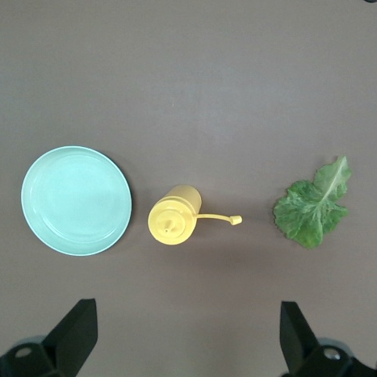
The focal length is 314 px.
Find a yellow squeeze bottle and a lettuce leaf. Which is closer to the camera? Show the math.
Yellow squeeze bottle: at (175, 216), depth ≈ 40.0 cm
Lettuce leaf: at (313, 204), depth ≈ 55.1 cm
Compare the depths: 40.0 < 55.1
Closer to the camera: yellow squeeze bottle
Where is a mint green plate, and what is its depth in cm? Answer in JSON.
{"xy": [75, 201], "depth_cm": 56.9}
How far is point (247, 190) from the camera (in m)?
0.568
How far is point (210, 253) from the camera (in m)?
0.587
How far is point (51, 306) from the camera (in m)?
0.611
